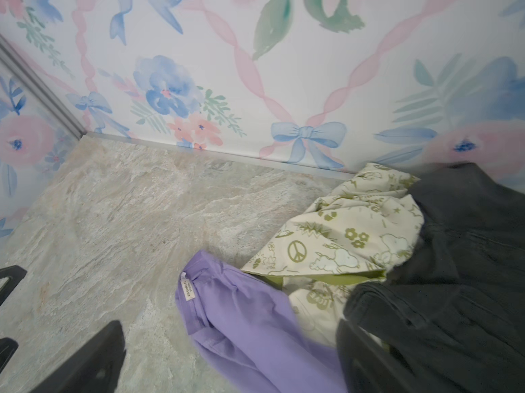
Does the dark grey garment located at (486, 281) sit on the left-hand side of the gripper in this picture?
no

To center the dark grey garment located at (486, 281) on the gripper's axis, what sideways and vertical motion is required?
33.9cm right / 13.4cm down

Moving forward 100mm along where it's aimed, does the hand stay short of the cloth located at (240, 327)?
yes

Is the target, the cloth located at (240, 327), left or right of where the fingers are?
right

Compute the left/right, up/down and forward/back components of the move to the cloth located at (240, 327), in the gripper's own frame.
1.4cm right / 19.5cm down / 14.5cm forward

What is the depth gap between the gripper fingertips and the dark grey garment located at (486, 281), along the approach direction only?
15.9cm

